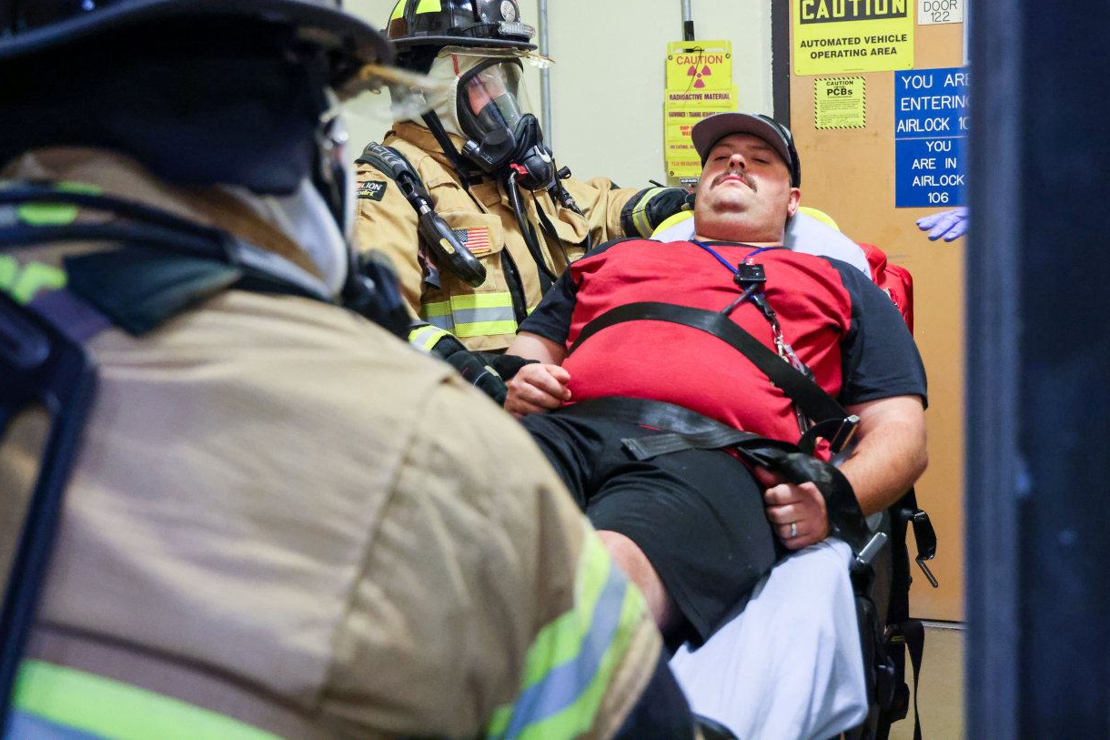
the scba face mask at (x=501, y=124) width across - 0.15 m
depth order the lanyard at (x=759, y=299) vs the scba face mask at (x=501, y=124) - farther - the scba face mask
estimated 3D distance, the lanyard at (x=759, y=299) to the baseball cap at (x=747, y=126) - 0.45 m
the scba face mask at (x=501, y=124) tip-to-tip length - 0.25 m
